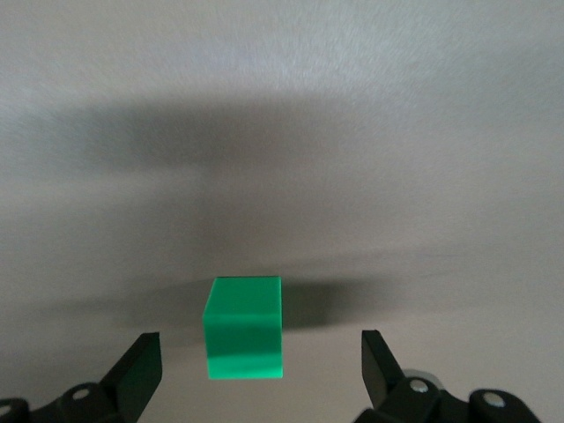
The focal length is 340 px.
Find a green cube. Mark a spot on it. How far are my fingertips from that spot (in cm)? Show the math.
Where the fingertips would meet: pixel (261, 337), depth ≈ 16.4 cm
Green cube: pixel (243, 307), depth ≈ 15.2 cm
Forward = object depth - fingertip depth = 15.2 - 16.4 = -1.2 cm
Right of the fingertips ≈ -0.7 cm
Down from the fingertips ≈ -1.7 cm
Distance = √(forward² + right² + down²) = √((-1.2)² + (-0.7)² + (-1.7)²) = 2.2 cm
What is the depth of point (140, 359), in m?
0.13
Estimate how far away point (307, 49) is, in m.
0.14
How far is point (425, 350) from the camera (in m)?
0.19
